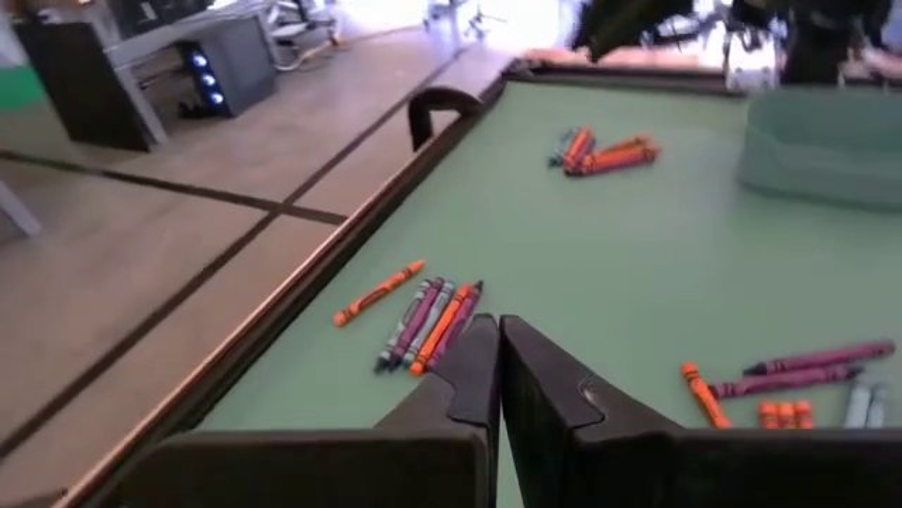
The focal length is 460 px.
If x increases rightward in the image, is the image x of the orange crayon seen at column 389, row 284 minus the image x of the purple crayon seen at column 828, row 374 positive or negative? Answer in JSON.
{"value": "negative"}

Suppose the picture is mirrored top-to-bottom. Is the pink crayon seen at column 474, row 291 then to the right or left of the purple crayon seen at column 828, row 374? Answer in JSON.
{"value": "left"}

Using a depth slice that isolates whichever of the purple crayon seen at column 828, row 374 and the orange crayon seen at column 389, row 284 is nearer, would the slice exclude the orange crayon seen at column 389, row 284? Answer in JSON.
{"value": "yes"}

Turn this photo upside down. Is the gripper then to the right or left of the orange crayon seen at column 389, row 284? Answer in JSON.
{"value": "left"}

